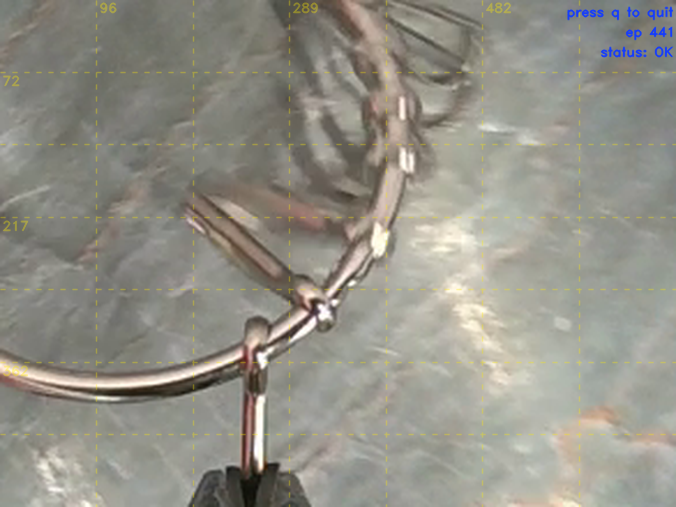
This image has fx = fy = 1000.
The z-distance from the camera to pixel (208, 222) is 18 cm.
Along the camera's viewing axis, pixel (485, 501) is 21 cm out.
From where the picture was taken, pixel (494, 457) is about 21 cm away.
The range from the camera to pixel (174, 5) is 17 cm.
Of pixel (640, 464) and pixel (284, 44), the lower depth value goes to pixel (284, 44).
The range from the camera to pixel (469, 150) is 19 cm.
